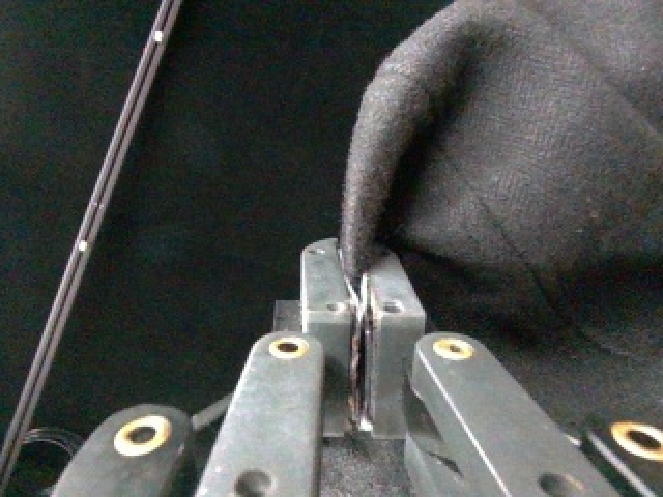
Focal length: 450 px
Let me know the depth of pixel (40, 425). Give it in centimetres. -> Approximately 110.0 cm
Pixel (278, 50) is less than 200 cm from camera, true? -> Yes
Judging by depth only, is pixel (320, 230) nearer to the viewer than pixel (81, 106)? -> No
